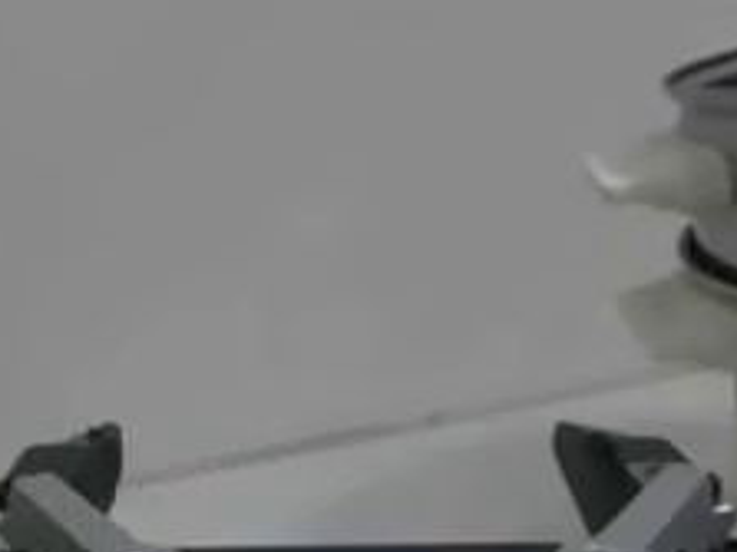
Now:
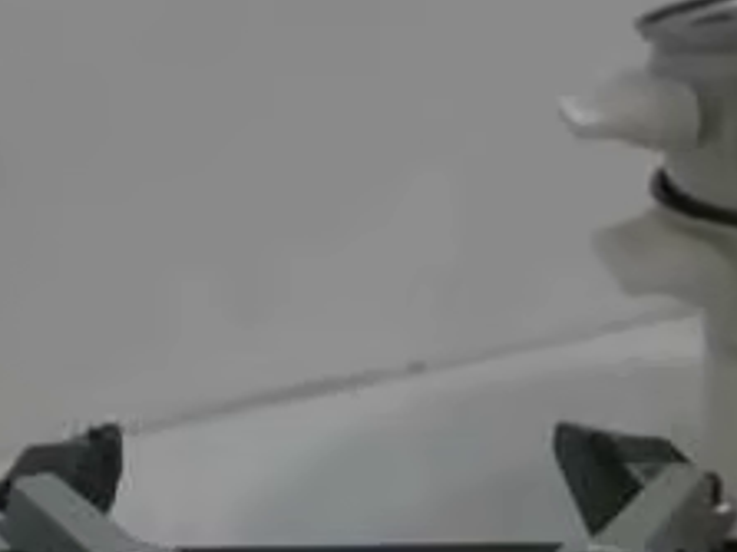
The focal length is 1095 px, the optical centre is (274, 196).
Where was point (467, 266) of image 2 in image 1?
[491, 315]
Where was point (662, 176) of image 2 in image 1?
[690, 236]
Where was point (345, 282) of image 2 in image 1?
[367, 331]
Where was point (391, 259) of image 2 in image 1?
[414, 308]
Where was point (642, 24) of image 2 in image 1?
[669, 83]
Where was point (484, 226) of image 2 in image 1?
[508, 275]
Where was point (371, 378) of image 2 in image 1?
[394, 428]
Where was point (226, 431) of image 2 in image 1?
[246, 482]
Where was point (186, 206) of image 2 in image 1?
[208, 254]
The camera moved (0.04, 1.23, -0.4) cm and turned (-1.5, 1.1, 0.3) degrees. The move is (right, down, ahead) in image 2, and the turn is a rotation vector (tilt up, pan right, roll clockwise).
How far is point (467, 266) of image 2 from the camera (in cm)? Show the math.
In image 1: (491, 315)
Lens distortion: small
Corrected for the turn = (491, 315) rotated by (1.5, -1.1, -0.3) degrees = (469, 285)
Parallax in y = 285 − 266 = 19 px
Pixels from centre = 285 − 196 = 89 px
Depth = (focal length × move down − pixels from centre × move ahead) ÷ parallax = (1095 × 1.23 − 89 × (-0.4)) ÷ 19 = (1346.85 − (-35.6)) ÷ 19 = 1382.45 ÷ 19 = 72.8 cm
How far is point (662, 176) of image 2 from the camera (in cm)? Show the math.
In image 1: (690, 236)
Lens distortion: small
Corrected for the turn = (690, 236) rotated by (1.5, -1.1, -0.3) degrees = (666, 205)
Parallax in y = 205 − 176 = 29 px
Pixels from centre = 205 − 196 = 9 px
Depth = (focal length × move down − pixels from centre × move ahead) ÷ parallax = (1095 × 1.23 − 9 × (-0.4)) ÷ 29 = (1346.85 − (-3.6)) ÷ 29 = 1350.45 ÷ 29 = 46.6 cm
